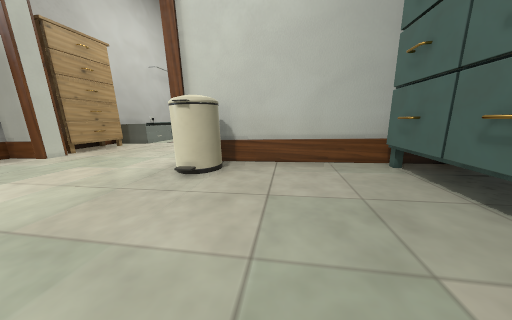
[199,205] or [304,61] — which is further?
[304,61]

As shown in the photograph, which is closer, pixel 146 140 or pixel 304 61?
pixel 304 61

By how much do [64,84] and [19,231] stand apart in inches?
69.82

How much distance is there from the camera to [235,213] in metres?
0.519

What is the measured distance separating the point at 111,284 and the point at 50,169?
1.283m

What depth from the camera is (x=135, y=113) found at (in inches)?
108.59

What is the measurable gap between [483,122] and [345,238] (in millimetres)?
483

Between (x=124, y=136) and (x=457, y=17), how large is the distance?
2941mm

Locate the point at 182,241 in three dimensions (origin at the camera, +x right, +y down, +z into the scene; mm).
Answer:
(-162, 179, 403)

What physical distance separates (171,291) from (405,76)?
3.577ft

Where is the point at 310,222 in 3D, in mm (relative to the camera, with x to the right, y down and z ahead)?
(138, 158, 464)

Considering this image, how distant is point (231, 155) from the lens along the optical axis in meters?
1.176

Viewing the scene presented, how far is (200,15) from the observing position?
104.5 cm

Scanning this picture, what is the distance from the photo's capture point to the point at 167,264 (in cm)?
33.9

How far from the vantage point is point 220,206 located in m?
0.564

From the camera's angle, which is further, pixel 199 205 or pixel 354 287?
pixel 199 205

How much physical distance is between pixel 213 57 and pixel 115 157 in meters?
1.087

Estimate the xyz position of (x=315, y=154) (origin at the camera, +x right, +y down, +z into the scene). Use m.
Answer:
(0.352, -0.033, 1.085)

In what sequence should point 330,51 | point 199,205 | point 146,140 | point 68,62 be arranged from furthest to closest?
1. point 146,140
2. point 68,62
3. point 330,51
4. point 199,205

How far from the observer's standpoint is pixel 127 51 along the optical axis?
2.610 m

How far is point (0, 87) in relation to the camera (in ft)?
4.572

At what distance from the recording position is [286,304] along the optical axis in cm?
26.0

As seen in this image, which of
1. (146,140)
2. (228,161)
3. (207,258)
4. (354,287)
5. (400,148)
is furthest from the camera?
(146,140)
